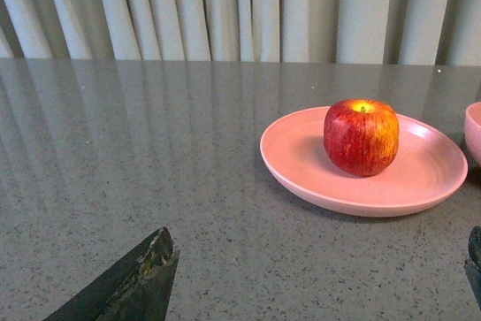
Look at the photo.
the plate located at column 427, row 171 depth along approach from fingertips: 21.8 cm.
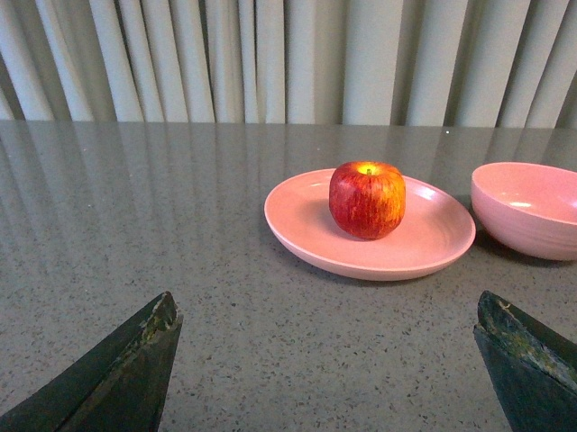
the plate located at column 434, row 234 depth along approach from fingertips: 22.1 cm.
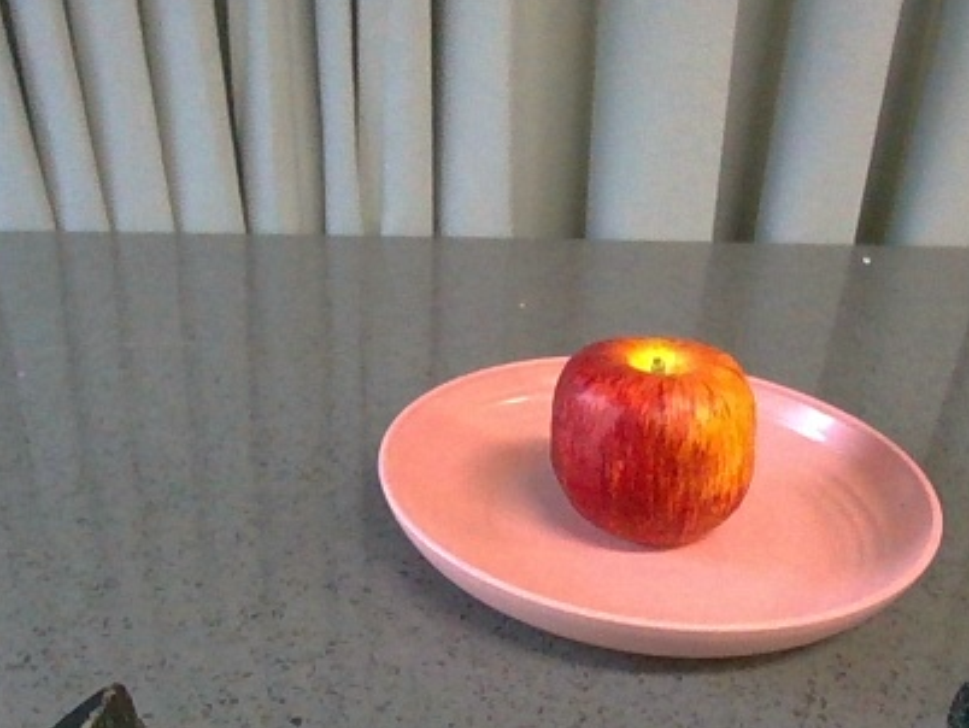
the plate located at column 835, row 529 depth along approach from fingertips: 22.2 cm.
